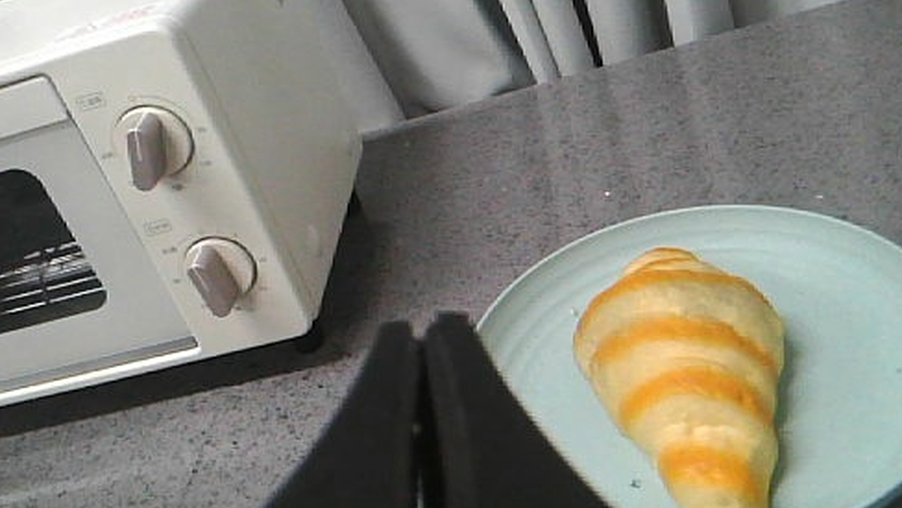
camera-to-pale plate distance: 35.0 cm
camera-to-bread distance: 34.7 cm
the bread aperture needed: 9.3 cm
